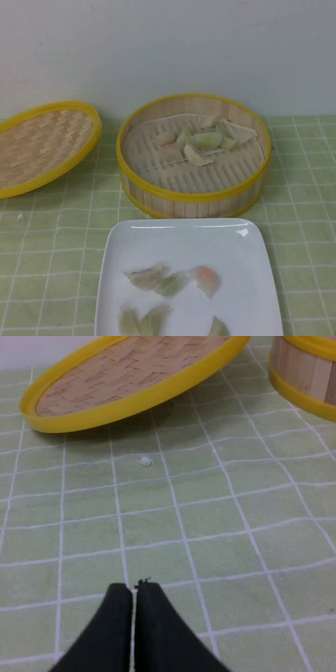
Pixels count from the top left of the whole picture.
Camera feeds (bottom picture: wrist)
Find the distance between the point at (287, 521) and the camera. Give it in metres. Tell me briefly.
I'd say 0.324 m.
Find the distance between the point at (100, 369) and the camera. Give it in metres. Tell me briefly.
I'd say 0.524 m.
Find the distance between the point at (27, 592) and the camera. Give it in metres. Tell me briefly.
I'd say 0.286 m.
Find the distance between the point at (111, 508) and the camera. Give it in metres. Tell me briefly.
I'd say 0.348 m.
Find the distance between the point at (41, 385) and the camera. Give it in metres. Tell me briefly.
I'd say 0.503 m.
Find the distance between the point at (110, 473) and the camera. Give it in metres. Tell me briefly.
I'd say 0.383 m.
Give me the depth of the point at (198, 398). Give it in metres. Tell me briefly.
About 0.473 m from the camera.
